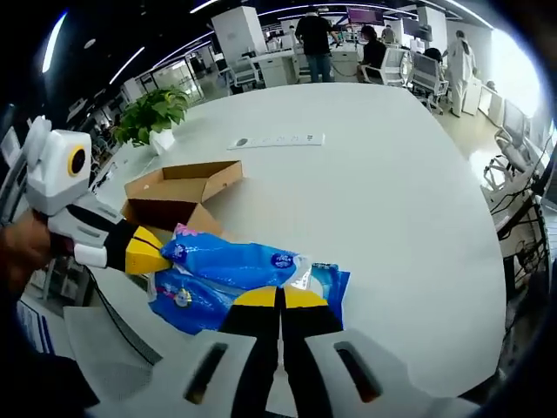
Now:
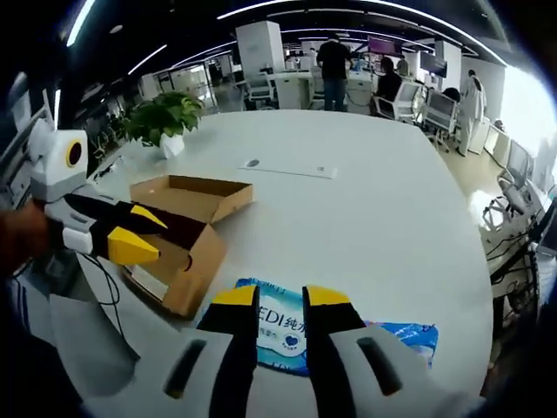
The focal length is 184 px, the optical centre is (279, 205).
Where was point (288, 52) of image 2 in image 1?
[268, 34]
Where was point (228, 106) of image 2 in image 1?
[215, 95]
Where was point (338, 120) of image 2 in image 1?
[325, 90]
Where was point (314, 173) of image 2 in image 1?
[303, 142]
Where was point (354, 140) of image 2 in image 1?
[342, 107]
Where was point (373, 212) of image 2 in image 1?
[367, 172]
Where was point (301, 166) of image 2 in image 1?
[290, 138]
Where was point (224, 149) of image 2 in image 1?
[212, 134]
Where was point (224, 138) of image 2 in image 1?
[212, 124]
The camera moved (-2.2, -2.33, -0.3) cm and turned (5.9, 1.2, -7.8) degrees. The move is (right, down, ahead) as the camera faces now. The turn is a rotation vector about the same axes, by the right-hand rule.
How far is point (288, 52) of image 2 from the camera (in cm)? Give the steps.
In image 1: (268, 34)
Lens distortion: too large to triangulate
Depth by eye ≈ 393.7 cm
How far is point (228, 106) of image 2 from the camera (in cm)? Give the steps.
In image 1: (215, 95)
Lens distortion: too large to triangulate
Depth by eye ≈ 409.0 cm
